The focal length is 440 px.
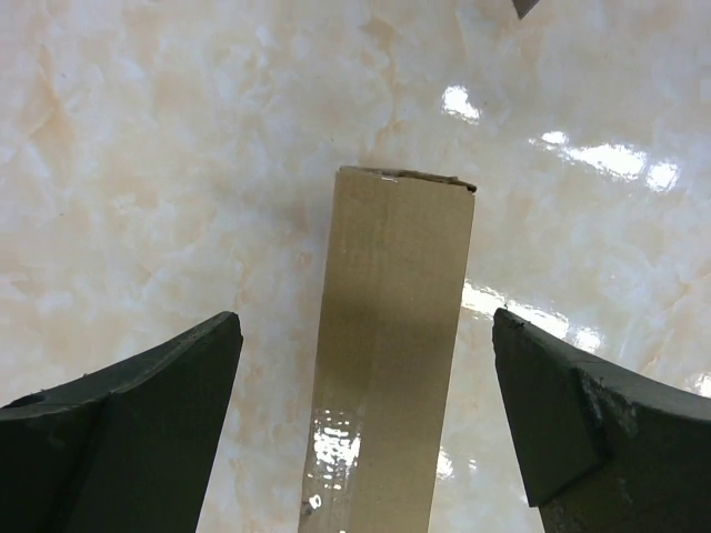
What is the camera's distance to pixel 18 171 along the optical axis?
0.27m

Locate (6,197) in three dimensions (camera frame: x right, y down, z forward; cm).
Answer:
(-22.3, -4.4, 27.0)

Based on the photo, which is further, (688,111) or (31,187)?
(31,187)

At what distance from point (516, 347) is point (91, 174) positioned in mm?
264

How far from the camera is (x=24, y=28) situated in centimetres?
25.9

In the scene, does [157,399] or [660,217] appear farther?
[660,217]

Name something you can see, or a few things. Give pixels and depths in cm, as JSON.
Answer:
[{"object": "box", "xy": [394, 333], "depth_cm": 16.2}]

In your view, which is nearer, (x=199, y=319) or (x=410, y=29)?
(x=410, y=29)

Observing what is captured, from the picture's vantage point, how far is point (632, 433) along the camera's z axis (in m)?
0.07

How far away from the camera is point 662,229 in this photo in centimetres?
23.9

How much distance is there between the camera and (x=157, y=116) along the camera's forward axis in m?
0.26

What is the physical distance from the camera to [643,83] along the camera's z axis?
0.23m

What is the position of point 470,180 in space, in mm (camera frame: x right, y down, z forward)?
(62, -49, 246)

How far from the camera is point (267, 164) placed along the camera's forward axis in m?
0.25

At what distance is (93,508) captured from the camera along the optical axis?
0.239 ft

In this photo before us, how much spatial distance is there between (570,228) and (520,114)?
6.9 centimetres

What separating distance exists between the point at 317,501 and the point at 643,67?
10.65 inches

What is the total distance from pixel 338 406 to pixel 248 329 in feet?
0.38
